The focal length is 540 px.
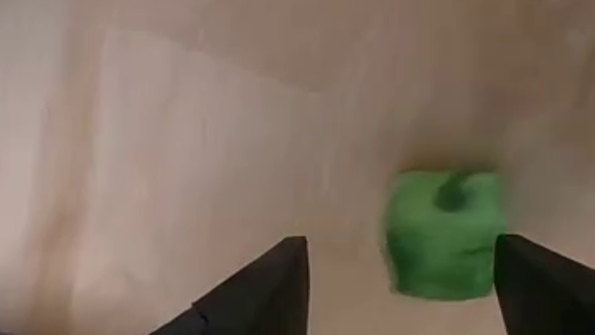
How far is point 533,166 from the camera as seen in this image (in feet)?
0.40

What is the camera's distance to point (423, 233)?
0.11 meters

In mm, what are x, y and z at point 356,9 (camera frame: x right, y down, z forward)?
(12, -31, 107)

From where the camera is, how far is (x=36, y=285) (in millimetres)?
163

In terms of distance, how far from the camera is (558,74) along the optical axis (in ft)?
0.36

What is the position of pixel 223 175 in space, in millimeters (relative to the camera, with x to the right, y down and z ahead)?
(-17, 2, 134)

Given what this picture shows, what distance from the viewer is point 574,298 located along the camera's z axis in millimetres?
72

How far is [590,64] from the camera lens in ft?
0.35

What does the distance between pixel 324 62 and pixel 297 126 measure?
0.65 inches

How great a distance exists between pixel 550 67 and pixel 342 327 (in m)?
0.09

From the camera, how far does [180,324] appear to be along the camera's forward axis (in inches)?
2.77

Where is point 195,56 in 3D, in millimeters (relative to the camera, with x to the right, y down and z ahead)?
(-21, -23, 117)

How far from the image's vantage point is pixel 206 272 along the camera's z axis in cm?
15.3

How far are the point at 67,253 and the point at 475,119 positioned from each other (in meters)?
0.11

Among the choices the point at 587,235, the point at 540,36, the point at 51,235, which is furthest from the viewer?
the point at 51,235

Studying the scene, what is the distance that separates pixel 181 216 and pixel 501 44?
8.8cm

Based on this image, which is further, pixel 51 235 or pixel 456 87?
pixel 51 235

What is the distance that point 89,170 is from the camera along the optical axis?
0.451ft

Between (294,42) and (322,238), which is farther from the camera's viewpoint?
(322,238)

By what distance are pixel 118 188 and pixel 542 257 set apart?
0.10 metres

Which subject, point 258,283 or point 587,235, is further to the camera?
point 587,235

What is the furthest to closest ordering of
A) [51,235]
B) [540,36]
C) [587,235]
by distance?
[51,235] > [587,235] > [540,36]

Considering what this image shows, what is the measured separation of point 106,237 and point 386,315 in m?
0.08
